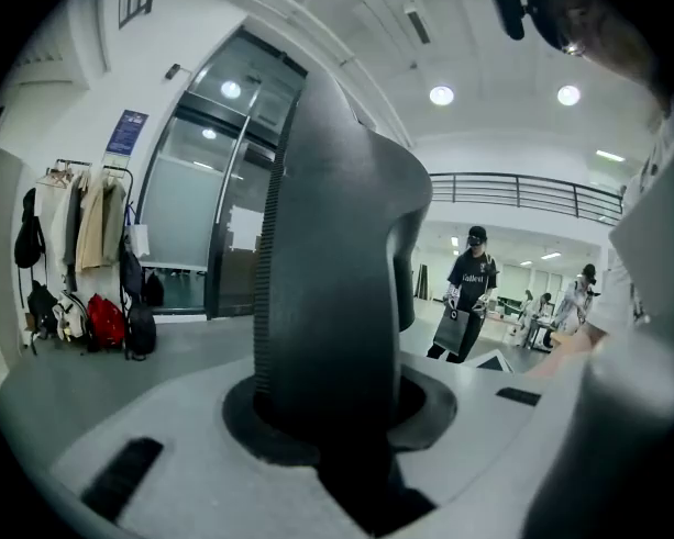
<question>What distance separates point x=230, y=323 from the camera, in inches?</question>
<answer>78.0 inches</answer>
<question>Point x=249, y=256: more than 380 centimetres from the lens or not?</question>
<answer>no</answer>
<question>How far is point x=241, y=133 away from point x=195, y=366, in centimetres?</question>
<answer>277.4 centimetres</answer>
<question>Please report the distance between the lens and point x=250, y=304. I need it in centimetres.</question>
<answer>239.4 centimetres</answer>
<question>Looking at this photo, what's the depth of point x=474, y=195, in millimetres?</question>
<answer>3214 millimetres</answer>
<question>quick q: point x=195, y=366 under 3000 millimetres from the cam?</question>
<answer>yes</answer>
